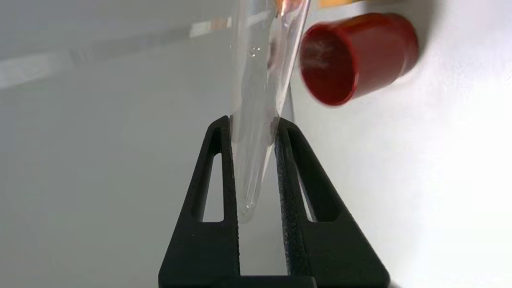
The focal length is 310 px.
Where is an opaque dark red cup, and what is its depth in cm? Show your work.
Position in the image: (360, 49)
Opposite edges: (352, 18), (366, 93)
Span in the image = sqrt((366 - 352)^2 + (93 - 18)^2) = 76 px
Real span ≈ 7.0 cm
Depth = focal length * real span / span in the image = 310 * 7.0 / 76 = 28.6 cm
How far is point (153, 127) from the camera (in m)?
0.45
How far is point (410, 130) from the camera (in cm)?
33.7
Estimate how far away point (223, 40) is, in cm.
45.1
